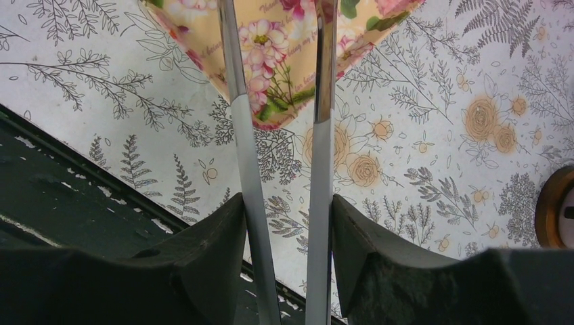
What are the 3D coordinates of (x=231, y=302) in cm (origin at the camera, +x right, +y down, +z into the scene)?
(-2.1, 5.0, 10.6)

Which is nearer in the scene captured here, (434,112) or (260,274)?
(260,274)

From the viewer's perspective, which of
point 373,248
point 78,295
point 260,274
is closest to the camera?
point 78,295

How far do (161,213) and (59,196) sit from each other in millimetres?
59

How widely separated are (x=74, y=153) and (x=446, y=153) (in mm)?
298

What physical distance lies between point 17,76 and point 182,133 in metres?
0.094

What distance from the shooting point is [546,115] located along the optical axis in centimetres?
31.9

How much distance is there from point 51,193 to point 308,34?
201 mm

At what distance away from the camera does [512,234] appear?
31.7 cm

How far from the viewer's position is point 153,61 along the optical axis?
18.9 cm

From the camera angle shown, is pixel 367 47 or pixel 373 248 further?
pixel 367 47

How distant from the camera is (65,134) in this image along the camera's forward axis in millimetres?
176

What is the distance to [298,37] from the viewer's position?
215mm

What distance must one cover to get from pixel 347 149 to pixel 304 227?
0.072m

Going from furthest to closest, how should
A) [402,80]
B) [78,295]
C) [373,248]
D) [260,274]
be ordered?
[402,80], [260,274], [373,248], [78,295]

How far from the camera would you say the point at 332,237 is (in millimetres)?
134

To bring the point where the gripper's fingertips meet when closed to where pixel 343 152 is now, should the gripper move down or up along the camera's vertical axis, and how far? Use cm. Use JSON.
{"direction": "up", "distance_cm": 3.0}

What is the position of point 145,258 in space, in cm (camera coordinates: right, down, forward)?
(-3.4, 2.2, 6.7)

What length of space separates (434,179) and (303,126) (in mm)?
141

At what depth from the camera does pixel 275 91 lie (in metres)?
0.214

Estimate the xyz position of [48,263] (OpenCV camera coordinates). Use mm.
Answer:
(-28, 11, 33)

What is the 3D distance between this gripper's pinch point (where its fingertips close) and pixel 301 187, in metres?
0.081

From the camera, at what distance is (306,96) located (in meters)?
0.212

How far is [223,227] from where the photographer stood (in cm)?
9.7

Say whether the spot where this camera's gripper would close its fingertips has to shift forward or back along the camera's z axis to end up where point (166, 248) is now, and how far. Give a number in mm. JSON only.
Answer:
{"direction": "back", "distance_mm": 70}

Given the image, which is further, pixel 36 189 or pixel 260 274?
pixel 36 189

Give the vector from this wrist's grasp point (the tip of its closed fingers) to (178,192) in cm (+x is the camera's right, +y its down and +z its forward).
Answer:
(-7.6, 0.0, 5.1)
